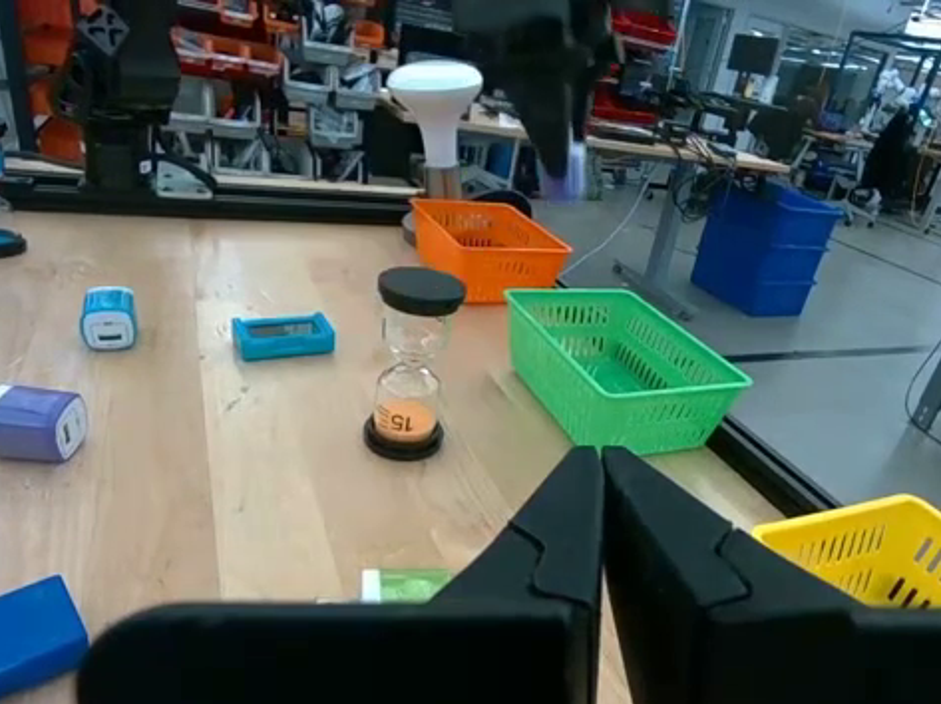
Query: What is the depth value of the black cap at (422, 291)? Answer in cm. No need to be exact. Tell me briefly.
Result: Depth: 34 centimetres.
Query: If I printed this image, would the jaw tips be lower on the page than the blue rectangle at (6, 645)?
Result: No.
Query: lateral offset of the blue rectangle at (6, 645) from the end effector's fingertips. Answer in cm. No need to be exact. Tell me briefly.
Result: That's 19 centimetres left.
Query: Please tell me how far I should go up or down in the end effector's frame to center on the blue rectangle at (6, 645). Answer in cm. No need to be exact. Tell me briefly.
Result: Roughly 11 centimetres down.
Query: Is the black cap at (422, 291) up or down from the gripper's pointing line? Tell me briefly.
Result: You'd move down.
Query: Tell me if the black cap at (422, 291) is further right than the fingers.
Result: No
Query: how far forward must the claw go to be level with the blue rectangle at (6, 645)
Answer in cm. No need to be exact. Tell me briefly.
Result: The blue rectangle at (6, 645): 7 centimetres.
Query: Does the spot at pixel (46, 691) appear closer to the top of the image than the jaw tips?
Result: No.
